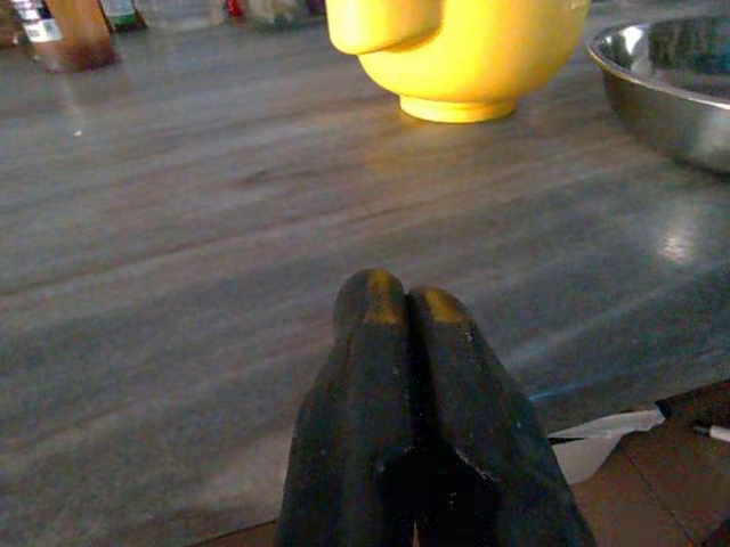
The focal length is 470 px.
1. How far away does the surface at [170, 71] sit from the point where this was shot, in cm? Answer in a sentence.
The surface at [170, 71] has a depth from the camera of 38.4 centimetres.
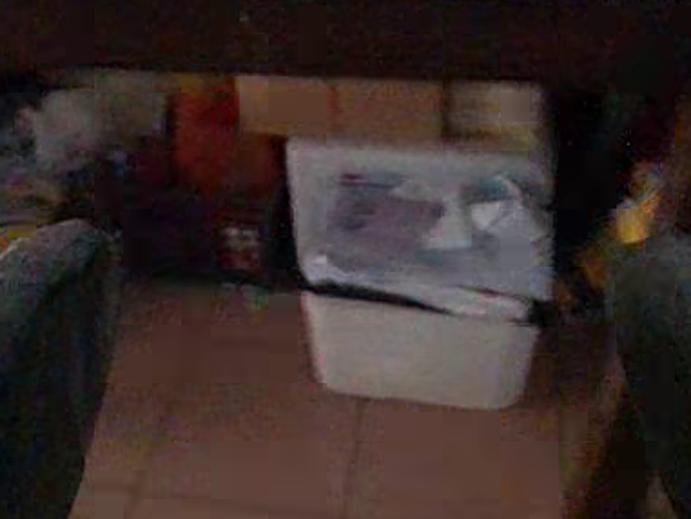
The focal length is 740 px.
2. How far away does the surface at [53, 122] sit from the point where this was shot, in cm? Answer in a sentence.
The surface at [53, 122] has a depth from the camera of 113.3 centimetres.
